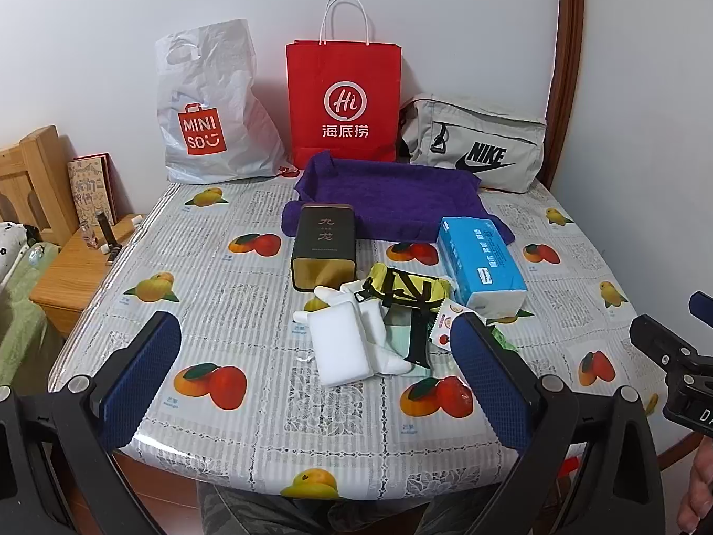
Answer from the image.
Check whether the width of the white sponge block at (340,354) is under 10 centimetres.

Yes

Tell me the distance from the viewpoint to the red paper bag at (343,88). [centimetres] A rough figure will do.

60 centimetres, roughly.

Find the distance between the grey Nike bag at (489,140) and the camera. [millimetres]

Maybe 604 millimetres.

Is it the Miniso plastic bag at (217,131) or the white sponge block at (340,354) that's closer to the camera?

Should be the white sponge block.

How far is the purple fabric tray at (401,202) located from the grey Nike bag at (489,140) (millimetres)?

Approximately 250 millimetres.

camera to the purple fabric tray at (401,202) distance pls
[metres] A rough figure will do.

Approximately 0.59 metres.

